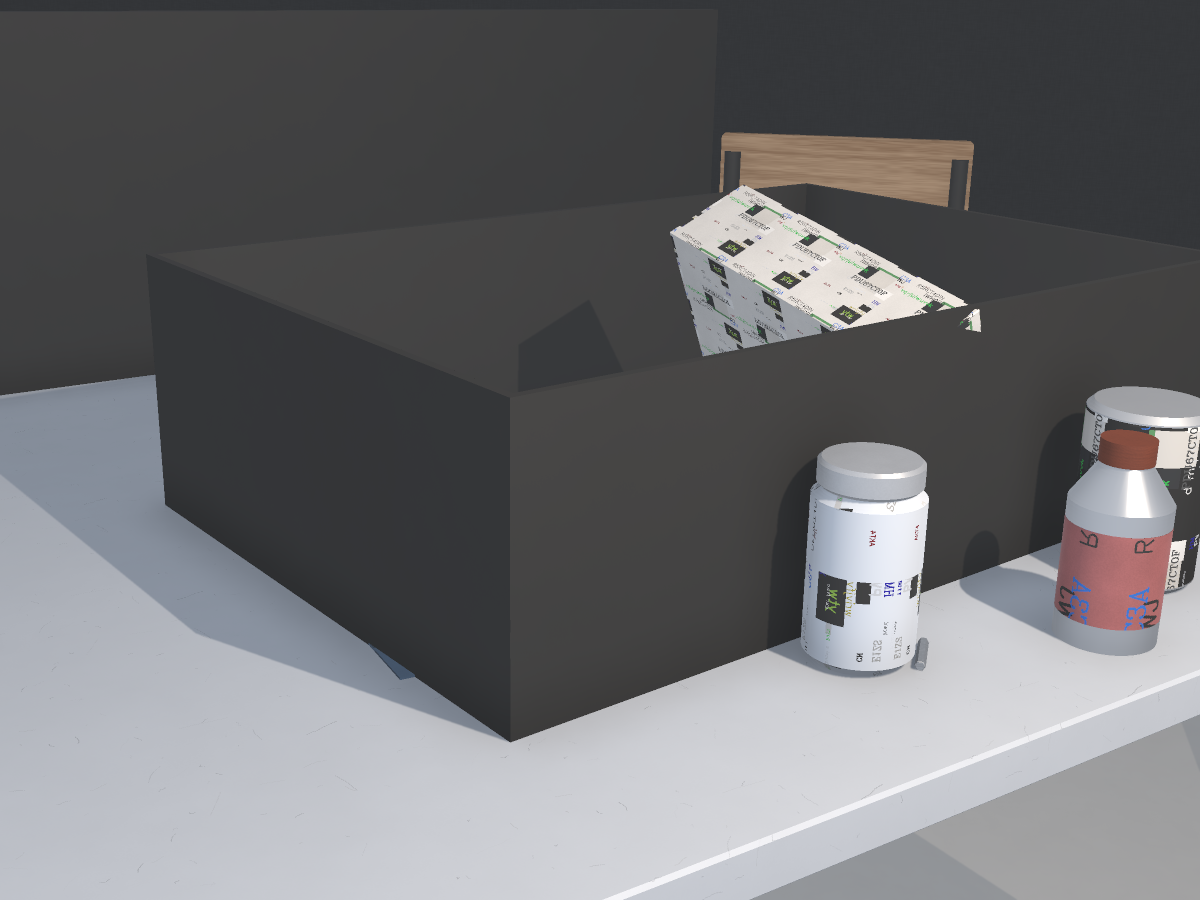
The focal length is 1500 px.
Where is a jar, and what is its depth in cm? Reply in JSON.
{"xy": [864, 558], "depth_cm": 75.8}
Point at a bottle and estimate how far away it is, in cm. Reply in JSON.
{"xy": [1115, 550], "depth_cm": 79.5}
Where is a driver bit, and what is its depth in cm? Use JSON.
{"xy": [921, 654], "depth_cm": 79.8}
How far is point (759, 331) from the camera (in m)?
0.952
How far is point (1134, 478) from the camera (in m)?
0.794
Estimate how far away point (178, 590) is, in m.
0.873
